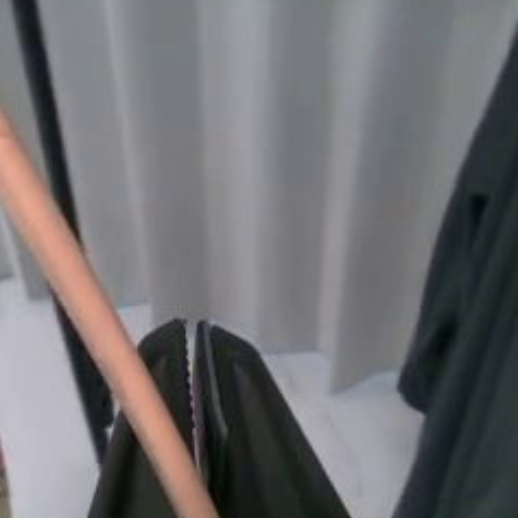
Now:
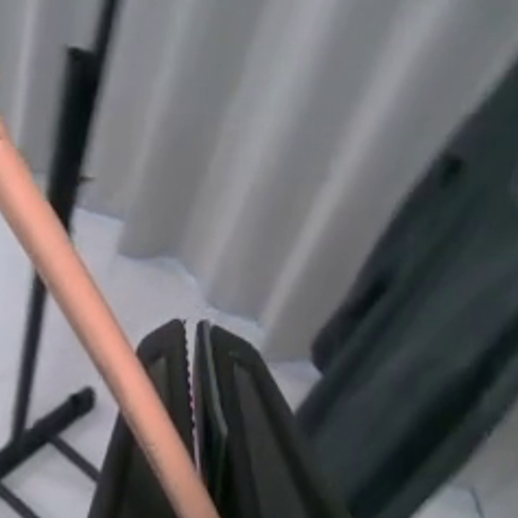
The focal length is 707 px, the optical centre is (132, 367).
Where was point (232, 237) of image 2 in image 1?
[259, 285]
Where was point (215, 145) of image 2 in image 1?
[206, 206]
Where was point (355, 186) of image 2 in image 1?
[361, 199]
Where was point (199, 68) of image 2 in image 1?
[162, 147]
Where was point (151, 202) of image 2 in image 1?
[168, 281]
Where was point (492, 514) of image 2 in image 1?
out of view
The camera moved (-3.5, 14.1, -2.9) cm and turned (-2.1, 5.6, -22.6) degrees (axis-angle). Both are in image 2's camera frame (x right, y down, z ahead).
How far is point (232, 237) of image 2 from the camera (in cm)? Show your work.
Same point in image 1: (259, 285)
Lens distortion: small
Corrected for the turn = (259, 285) rotated by (2.1, -5.6, 22.6) degrees = (217, 302)
Parallax in y = 302 - 237 = 65 px
Pixels from centre = 302 - 367 = -65 px
Depth = (focal length · move down - pixels from centre · move ahead) / parallax = (707 · 14.1 - (-65) · (-2.9)) / 65 = (9968.7 - 188.5) / 65 = 9780.2 / 65 = 150.5 cm
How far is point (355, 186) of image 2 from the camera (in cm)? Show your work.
Same point in image 1: (361, 199)
Lens distortion: small
Corrected for the turn = (361, 199) rotated by (2.1, -5.6, 22.6) degrees = (340, 263)
Parallax in y = 263 - 186 = 77 px
Pixels from centre = 263 - 367 = -104 px
Depth = (focal length · move down - pixels from centre · move ahead) / parallax = (707 · 14.1 - (-104) · (-2.9)) / 77 = (9968.7 - 301.6) / 77 = 9667.1 / 77 = 125.5 cm
